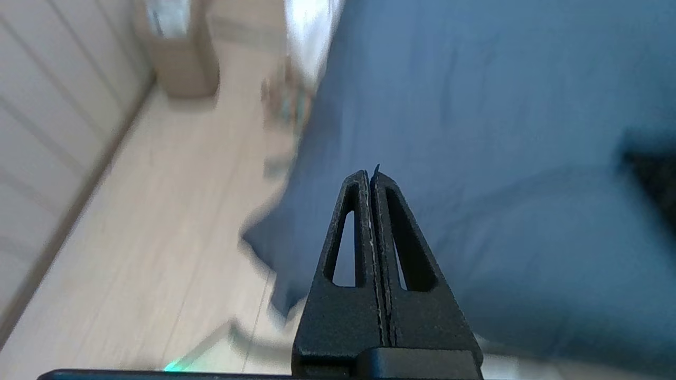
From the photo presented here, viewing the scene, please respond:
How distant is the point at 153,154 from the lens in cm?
109.8

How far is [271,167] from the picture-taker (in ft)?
3.693

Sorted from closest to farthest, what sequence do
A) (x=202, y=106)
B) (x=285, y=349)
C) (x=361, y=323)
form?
(x=361, y=323)
(x=285, y=349)
(x=202, y=106)

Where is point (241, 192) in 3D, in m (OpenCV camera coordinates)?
(-0.294, -0.013, 1.076)

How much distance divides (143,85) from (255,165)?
46.7 centimetres

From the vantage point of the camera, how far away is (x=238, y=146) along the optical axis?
1.143m

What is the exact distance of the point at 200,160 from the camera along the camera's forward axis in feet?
3.626

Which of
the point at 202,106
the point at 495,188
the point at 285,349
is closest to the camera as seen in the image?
the point at 495,188

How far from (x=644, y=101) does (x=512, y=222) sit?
1.008ft

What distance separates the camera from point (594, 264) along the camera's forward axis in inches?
16.45

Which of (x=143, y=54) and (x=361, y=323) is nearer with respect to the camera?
(x=361, y=323)

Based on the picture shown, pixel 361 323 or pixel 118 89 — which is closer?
pixel 361 323

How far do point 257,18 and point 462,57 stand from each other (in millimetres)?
1127

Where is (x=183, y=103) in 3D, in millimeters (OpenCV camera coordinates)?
(-528, -326, 1187)

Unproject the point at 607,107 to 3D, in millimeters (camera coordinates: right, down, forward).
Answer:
(400, -130, 491)

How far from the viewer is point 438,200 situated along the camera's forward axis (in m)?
0.430

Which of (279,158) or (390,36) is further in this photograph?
(279,158)

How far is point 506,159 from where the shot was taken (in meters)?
0.456

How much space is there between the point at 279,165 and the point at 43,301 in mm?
735

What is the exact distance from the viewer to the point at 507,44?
537 millimetres

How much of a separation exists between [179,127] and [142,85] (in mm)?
183

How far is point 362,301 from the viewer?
0.078 meters

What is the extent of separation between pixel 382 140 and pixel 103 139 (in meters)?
0.973
